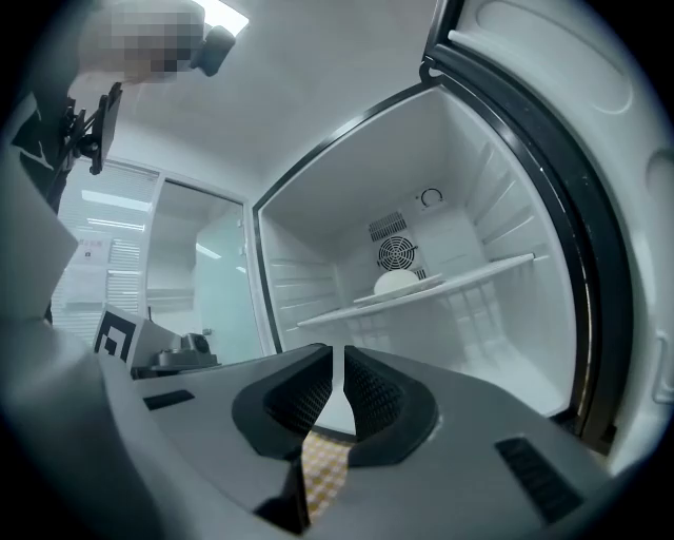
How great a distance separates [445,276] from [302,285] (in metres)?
0.296

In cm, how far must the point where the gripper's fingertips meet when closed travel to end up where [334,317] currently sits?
13.8

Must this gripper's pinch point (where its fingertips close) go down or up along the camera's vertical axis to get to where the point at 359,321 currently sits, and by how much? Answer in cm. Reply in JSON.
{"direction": "down", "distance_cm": 7.8}

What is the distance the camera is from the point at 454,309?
0.918 ft

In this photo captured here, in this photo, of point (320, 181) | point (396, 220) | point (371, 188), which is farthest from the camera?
point (396, 220)

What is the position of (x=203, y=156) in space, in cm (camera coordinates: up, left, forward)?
(123.2, 144.2, 121.5)

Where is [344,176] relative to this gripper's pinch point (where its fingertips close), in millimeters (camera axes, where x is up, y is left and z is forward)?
(218, -22, 153)

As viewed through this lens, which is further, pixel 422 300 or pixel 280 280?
pixel 422 300

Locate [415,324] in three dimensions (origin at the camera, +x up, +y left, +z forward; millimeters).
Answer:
(-120, -175, 322)

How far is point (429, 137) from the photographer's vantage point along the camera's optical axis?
19.1 centimetres

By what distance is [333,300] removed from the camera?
0.393m

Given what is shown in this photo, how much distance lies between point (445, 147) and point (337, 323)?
1.380 feet

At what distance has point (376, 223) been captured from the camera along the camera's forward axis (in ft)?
1.235

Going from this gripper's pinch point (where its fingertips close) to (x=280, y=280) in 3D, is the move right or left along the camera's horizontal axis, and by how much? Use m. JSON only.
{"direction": "left", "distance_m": 0.096}

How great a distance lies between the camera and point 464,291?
0.270 metres

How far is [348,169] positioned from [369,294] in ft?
0.903

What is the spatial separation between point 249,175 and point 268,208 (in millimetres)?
2020

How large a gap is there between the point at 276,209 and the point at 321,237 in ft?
0.543

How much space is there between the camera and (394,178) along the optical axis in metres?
0.283

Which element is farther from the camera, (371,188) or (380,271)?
(380,271)

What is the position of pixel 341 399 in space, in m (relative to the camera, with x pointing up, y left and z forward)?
(-0.251, -0.010, 0.260)

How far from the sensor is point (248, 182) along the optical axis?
65.60 inches

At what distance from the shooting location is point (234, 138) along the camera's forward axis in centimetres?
158.2

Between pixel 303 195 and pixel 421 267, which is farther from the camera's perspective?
pixel 421 267

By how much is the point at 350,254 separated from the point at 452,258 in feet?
0.786

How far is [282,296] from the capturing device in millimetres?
276

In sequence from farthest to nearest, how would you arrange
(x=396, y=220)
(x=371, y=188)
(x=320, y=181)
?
(x=396, y=220) > (x=371, y=188) > (x=320, y=181)
